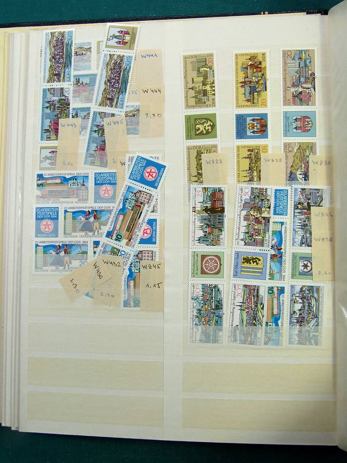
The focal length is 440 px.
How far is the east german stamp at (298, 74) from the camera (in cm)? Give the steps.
Opposite edges: (298, 49), (299, 106)
Physical span ≈ 3.9 cm
Span in pixels = √((299 − 298)² + (106 − 49)²) = 57 px
Distance from the camera = focal length × physical span ÷ span in pixels = 440 × 3.9 ÷ 57 = 30.1 cm
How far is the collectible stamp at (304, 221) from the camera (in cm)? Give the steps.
Opposite edges: (310, 187), (308, 247)
Physical span ≈ 4.0 cm
Span in pixels = √((310 − 308)² + (247 − 187)²) = 60 px
Distance from the camera = focal length × physical span ÷ span in pixels = 440 × 4.0 ÷ 60 = 29.3 cm
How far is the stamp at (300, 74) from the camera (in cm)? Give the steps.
Opposite edges: (298, 49), (299, 106)
Physical span ≈ 3.9 cm
Span in pixels = √((299 − 298)² + (106 − 49)²) = 57 px
Distance from the camera = focal length × physical span ÷ span in pixels = 440 × 3.9 ÷ 57 = 30.1 cm
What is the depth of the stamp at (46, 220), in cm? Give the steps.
Opposite edges: (46, 206), (46, 238)
Physical span ≈ 2.3 cm
Span in pixels = 238 − 206 = 32 px
Distance from the camera = focal length × physical span ÷ span in pixels = 440 × 2.3 ÷ 32 = 31.6 cm
